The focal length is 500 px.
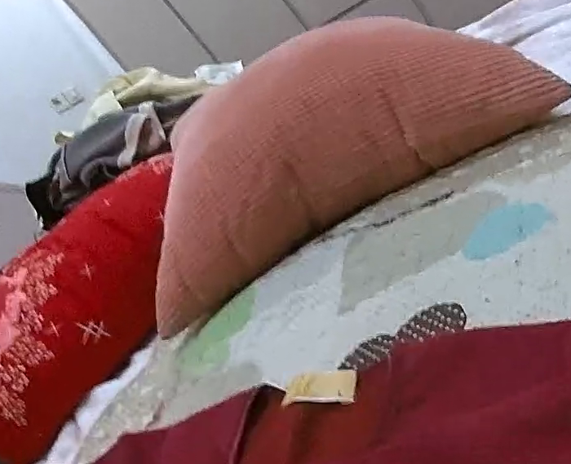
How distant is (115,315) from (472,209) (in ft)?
1.387

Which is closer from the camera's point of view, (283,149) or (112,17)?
(283,149)

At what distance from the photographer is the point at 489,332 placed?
199 millimetres

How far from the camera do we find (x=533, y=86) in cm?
36.1

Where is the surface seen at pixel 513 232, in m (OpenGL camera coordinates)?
(0.131, 0.006, -0.273)

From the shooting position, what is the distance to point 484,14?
1.662 meters

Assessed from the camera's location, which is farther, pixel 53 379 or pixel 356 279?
pixel 53 379

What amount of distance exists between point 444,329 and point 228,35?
208.4 cm

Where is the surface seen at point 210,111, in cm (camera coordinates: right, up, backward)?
(-8.0, 13.5, -53.7)

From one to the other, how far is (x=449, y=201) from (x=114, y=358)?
1.355 feet

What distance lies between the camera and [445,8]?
171.7 centimetres

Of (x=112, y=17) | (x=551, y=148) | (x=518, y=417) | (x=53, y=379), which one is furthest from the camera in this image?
(x=112, y=17)

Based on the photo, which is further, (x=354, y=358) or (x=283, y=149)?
(x=283, y=149)

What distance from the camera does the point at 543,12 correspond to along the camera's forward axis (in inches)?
30.45

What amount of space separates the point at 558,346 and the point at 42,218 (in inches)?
46.77

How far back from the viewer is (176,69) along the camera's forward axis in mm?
2247

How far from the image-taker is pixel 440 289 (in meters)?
0.272

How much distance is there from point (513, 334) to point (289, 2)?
199.7 cm

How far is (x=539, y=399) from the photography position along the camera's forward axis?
0.135 metres

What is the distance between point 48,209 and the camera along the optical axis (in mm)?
1122

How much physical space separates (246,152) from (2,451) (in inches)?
15.71

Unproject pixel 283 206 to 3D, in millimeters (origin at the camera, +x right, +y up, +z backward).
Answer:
(-2, 22, -427)

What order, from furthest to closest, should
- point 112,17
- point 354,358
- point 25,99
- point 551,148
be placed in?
1. point 112,17
2. point 25,99
3. point 551,148
4. point 354,358
